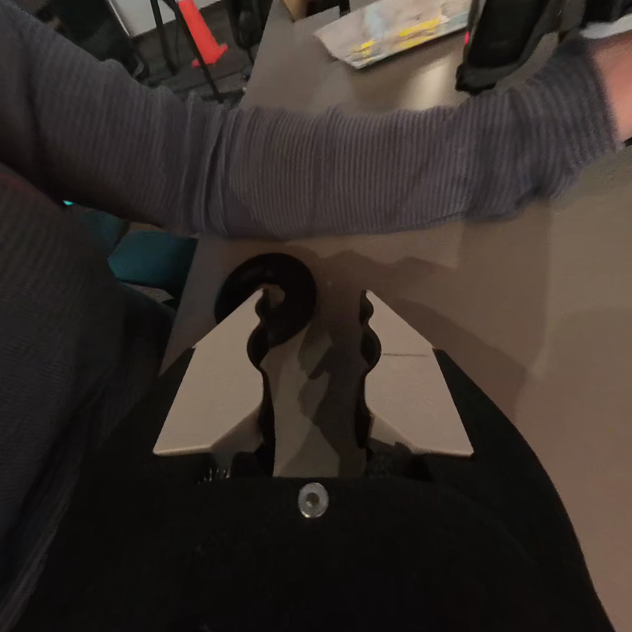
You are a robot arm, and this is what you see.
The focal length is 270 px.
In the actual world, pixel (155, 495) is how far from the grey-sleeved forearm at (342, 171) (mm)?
189 mm
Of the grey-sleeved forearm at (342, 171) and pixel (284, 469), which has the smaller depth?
Pixel (284, 469)
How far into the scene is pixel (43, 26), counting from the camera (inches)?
6.3 in
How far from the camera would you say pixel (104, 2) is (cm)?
156.0 cm
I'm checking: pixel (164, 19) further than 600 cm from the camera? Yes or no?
No
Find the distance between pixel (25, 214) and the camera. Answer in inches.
5.5 in
